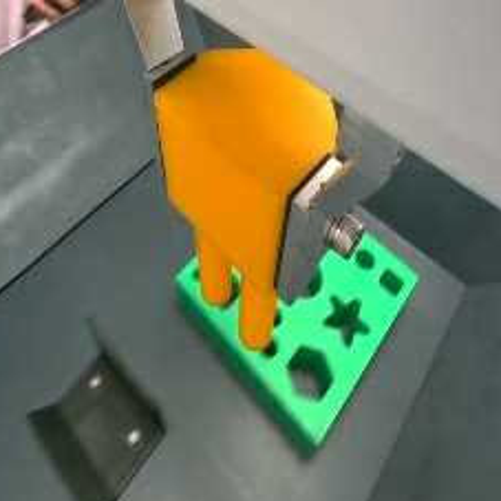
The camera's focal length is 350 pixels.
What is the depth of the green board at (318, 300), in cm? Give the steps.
True span ~ 24.3 cm
Edges: (234, 371), (383, 247)
Span in pixels = sqrt((383 - 234)**2 + (371 - 247)**2) = 194 px
Distance from the camera = focal length * true span / span in pixels = 350 * 24.3 / 194 = 43.8 cm
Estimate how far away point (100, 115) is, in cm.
57.0
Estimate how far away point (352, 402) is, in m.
0.433
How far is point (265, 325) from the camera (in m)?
0.184
